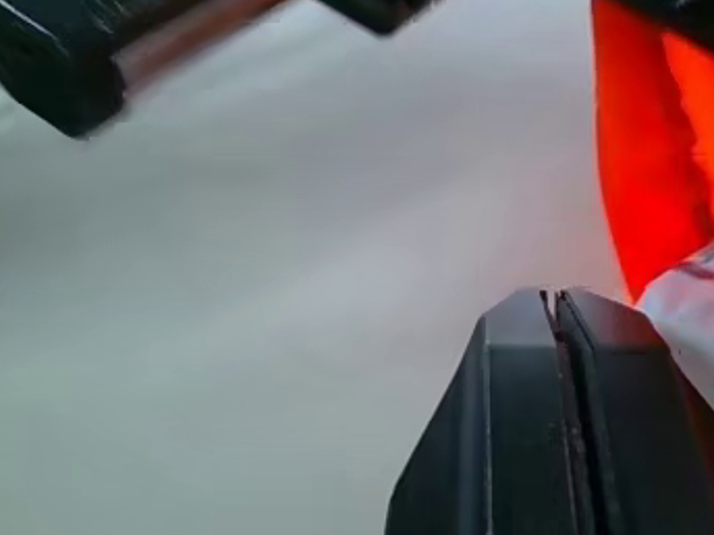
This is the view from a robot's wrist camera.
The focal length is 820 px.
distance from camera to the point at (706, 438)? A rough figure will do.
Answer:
The estimated depth of the point at (706, 438) from the camera is 6 cm.
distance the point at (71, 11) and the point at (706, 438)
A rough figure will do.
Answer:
A straight line from the point at (71, 11) to the point at (706, 438) would be 7 cm long.
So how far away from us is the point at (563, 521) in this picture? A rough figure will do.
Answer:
The point at (563, 521) lies at roughly 6 cm from the camera.
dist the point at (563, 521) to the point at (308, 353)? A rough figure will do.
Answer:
The estimated distance from the point at (308, 353) to the point at (563, 521) is 10 cm.
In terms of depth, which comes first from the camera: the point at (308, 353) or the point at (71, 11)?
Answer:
From the camera's viewpoint, the closer of the point at (308, 353) and the point at (71, 11) is the point at (71, 11).
